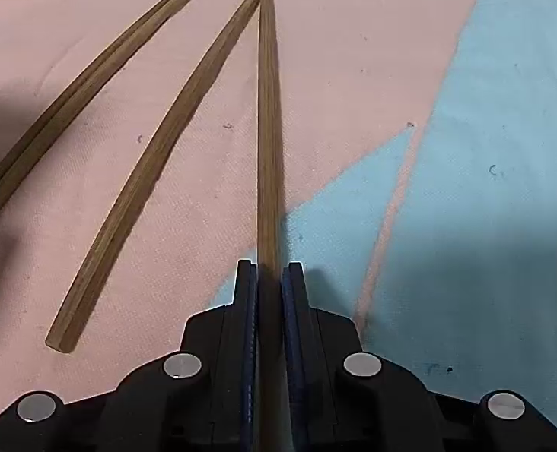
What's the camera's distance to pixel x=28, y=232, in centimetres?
Roughly 15.8 centimetres.
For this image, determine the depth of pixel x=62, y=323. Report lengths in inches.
I'd estimate 5.2 inches.
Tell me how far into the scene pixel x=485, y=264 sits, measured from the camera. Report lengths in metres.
About 0.129 metres.
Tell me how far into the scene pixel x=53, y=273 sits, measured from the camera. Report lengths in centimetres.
Roughly 14.7 centimetres.
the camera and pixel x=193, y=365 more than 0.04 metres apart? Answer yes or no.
Yes
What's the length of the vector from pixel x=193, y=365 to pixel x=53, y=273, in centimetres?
Somewhere around 9.0 centimetres.
